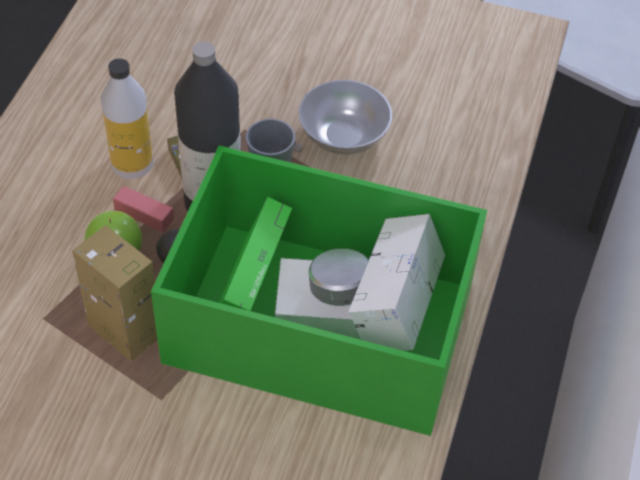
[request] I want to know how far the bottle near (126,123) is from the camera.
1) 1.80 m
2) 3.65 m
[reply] 1
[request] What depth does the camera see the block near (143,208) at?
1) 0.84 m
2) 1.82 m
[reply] 2
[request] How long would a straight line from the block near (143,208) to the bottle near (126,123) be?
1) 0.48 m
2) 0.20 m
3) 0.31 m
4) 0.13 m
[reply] 4
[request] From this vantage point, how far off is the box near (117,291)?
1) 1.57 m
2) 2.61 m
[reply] 1
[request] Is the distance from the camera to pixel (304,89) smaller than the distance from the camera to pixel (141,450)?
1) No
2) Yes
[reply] 1
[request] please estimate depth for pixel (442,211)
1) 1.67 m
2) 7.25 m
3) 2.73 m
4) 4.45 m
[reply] 1
